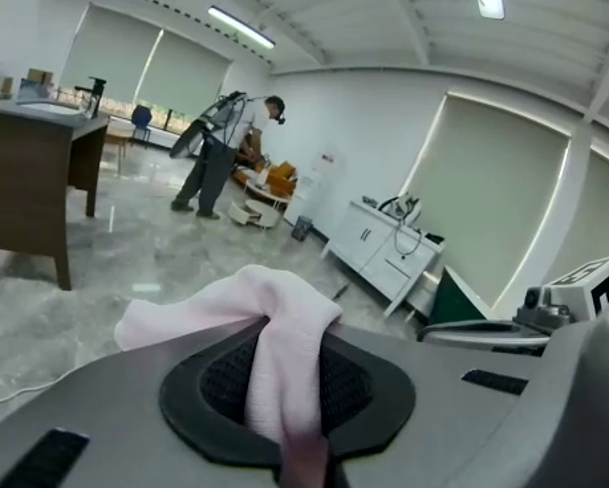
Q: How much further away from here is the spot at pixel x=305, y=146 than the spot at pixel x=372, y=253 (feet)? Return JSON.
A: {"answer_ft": 4.2}
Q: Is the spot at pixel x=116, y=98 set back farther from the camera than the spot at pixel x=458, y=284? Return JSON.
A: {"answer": true}
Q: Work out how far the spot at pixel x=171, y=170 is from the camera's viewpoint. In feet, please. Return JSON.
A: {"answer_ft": 8.6}
